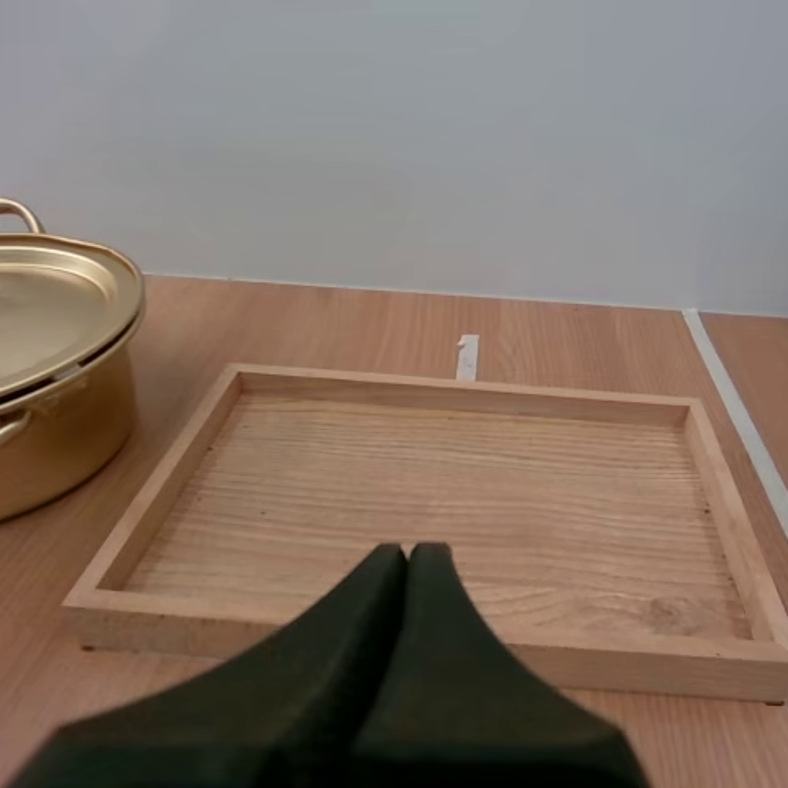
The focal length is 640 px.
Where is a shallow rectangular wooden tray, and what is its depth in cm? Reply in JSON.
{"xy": [447, 491], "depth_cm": 30.1}
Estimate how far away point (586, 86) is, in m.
0.395
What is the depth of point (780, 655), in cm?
22.0
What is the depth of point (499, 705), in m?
0.061
